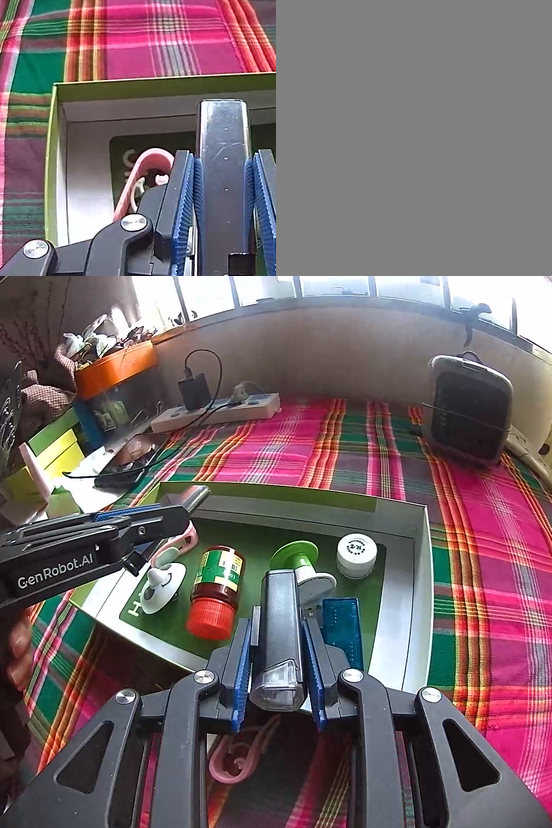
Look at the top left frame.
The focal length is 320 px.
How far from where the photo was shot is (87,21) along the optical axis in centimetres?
24.2

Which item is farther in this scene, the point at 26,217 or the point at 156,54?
the point at 156,54

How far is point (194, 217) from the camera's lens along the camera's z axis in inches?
4.34

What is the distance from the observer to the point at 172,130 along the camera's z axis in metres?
0.194

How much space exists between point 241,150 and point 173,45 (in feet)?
0.442

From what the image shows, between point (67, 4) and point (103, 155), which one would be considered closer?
point (103, 155)

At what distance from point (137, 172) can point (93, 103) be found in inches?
1.88

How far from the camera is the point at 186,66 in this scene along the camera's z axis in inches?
8.78

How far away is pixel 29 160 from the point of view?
18.4 cm

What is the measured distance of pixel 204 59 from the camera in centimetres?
22.7

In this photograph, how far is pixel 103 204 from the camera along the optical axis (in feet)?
0.559

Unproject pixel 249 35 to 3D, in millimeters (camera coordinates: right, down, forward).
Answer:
(90, -83, 243)

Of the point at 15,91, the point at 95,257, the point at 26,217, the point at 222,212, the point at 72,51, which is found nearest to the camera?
the point at 95,257

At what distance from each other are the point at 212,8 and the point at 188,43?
0.174 ft

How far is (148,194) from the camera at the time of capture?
102 millimetres

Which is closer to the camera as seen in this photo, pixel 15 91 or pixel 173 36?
pixel 15 91

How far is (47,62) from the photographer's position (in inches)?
8.72

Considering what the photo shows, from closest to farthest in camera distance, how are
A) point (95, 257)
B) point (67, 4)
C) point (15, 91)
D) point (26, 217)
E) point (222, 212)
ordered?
1. point (95, 257)
2. point (222, 212)
3. point (26, 217)
4. point (15, 91)
5. point (67, 4)

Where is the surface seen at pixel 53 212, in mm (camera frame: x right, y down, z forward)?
(-39, 34, 143)

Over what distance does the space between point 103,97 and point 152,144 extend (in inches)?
1.53

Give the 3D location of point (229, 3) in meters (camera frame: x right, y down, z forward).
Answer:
(0.080, -0.122, 0.266)

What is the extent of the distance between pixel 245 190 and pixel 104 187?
8.6 cm

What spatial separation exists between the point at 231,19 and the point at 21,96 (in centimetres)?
17.9
